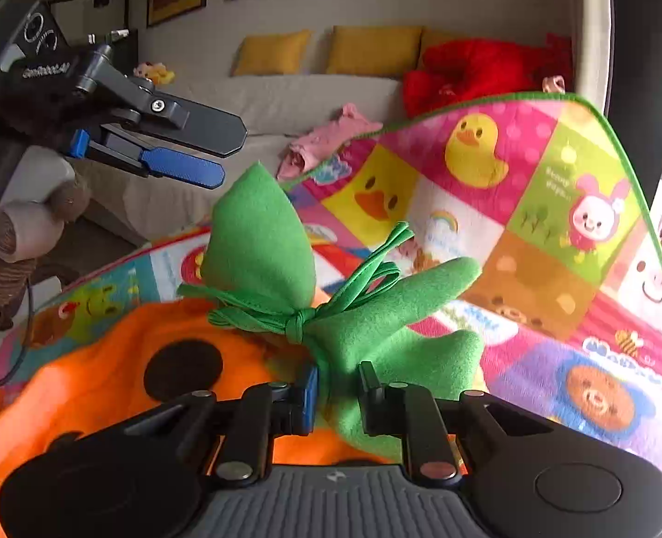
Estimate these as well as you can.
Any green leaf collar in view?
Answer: yes
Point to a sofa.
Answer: <285, 99>
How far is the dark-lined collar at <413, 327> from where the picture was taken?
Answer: no dark-lined collar visible
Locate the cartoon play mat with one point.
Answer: <540, 271>
